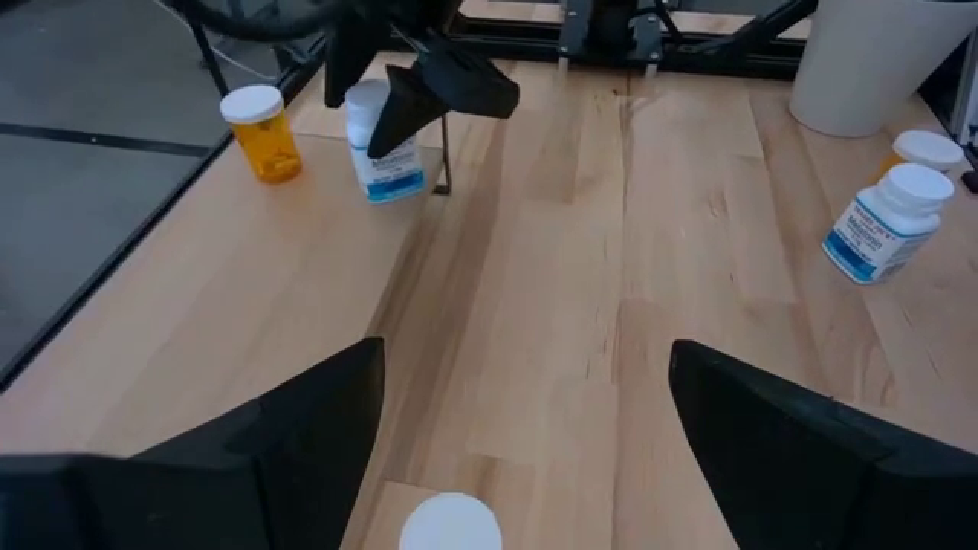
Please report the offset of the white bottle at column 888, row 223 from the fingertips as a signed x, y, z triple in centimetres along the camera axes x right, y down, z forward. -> [27.6, -5.9, 24.3]
